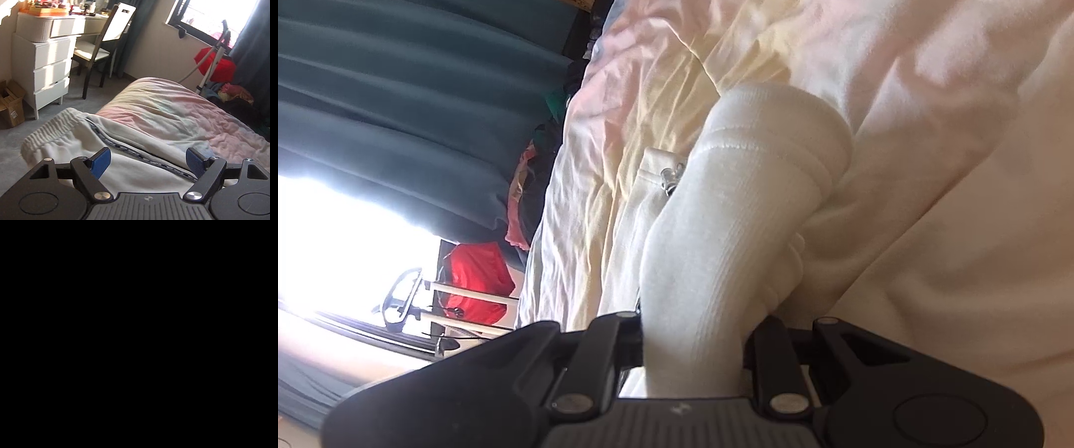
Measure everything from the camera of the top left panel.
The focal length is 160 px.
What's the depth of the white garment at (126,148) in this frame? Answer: About 34.4 centimeters
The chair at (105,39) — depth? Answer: About 122.0 centimeters
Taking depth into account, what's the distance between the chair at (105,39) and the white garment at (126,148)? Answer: About 113.6 centimeters
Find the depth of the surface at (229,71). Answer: About 122.4 centimeters
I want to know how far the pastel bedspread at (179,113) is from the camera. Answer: About 58.6 centimeters
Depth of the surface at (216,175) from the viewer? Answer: About 7.2 centimeters
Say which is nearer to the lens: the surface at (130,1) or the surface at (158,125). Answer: The surface at (158,125)
